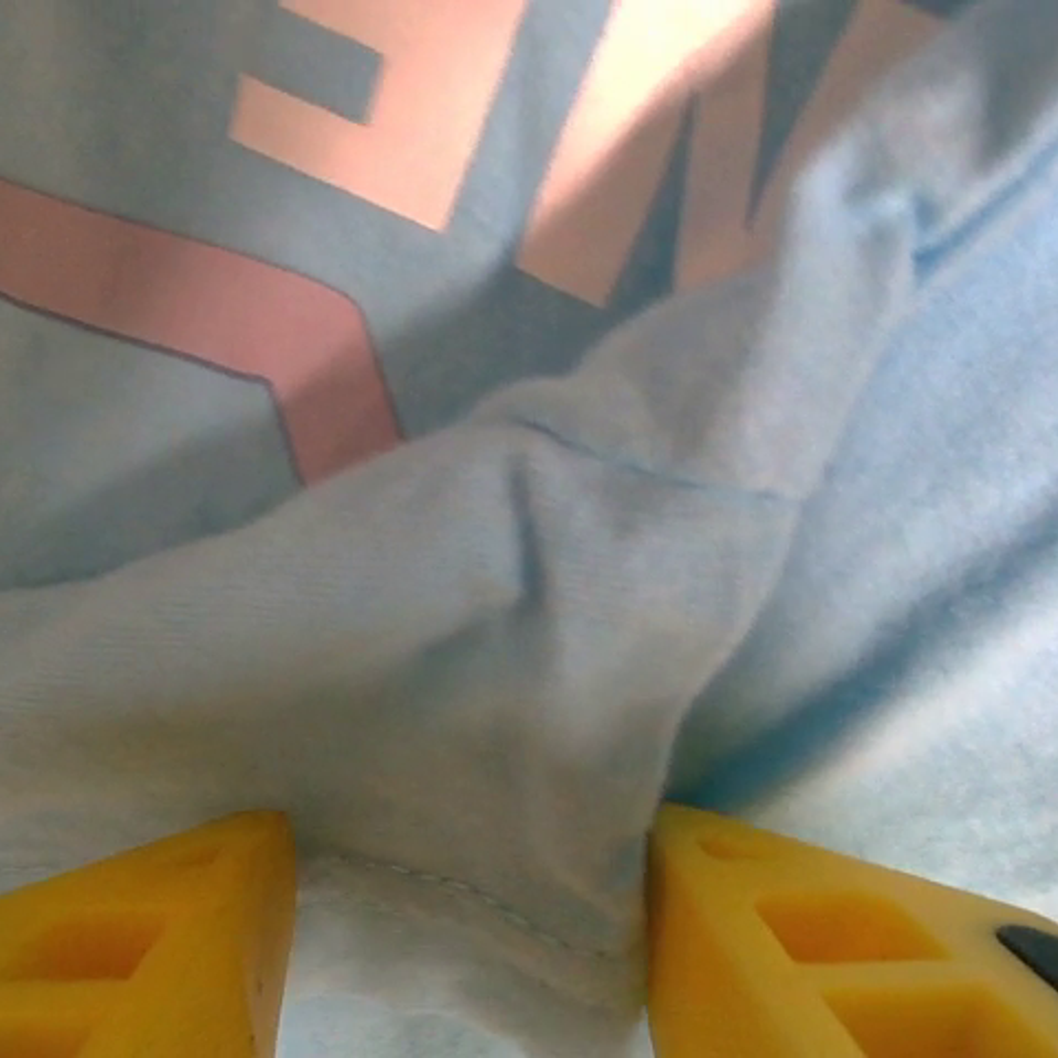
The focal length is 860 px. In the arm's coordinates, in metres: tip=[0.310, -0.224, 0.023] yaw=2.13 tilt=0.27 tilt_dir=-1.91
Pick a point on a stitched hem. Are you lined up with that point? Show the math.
Stitched hem: pixel (470, 907)
Going straight down, the gripper lands at: (460, 844)
Offset right in the image ≈ 0.002 m
Offset up in the image ≈ -0.007 m
Image right, in the arm's axes = (cos(yaw), sin(yaw)) = (cos(2.13), sin(2.13)) = (-0.531, 0.848)
Image up, in the arm's axes = (-sin(yaw), cos(yaw)) = (-0.848, -0.531)
Move = offset right * image right + offset up * image up = 0.002 * (-0.531, 0.848) + (-0.007) * (-0.848, -0.531) = (0.005, 0.005) m
Goal = tip + move = (0.310, -0.224) + (0.005, 0.005) = (0.315, -0.219) m
Length of the move = sqrt(0.005^2 + 0.005^2) = 0.007 m
Lined up (within 0.02 m)? 0.007 < 0.02, so yes
